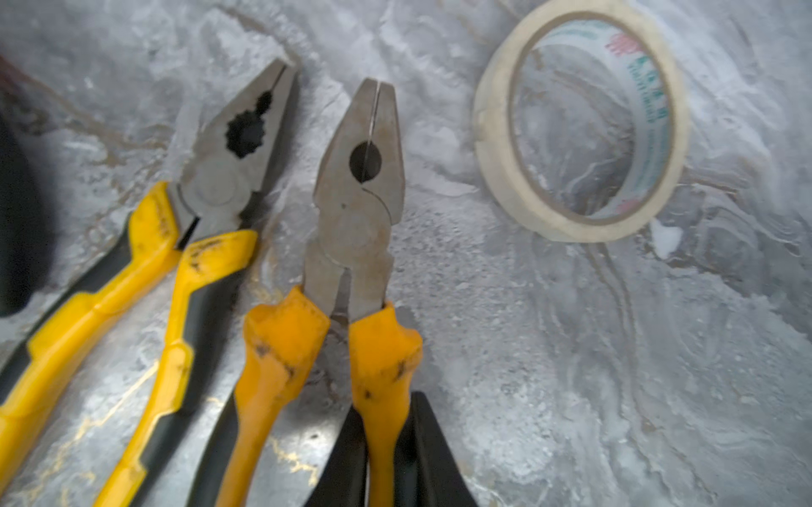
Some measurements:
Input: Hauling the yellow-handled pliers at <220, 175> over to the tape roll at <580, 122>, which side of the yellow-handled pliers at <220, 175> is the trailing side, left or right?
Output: left
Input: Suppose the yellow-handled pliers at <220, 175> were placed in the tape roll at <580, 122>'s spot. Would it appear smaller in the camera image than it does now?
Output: yes
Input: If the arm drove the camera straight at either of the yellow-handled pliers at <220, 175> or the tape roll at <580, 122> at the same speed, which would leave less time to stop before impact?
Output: the yellow-handled pliers
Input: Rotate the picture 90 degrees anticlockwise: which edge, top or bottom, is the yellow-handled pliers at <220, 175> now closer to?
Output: bottom
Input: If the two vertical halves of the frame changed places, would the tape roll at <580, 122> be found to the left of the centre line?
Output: yes
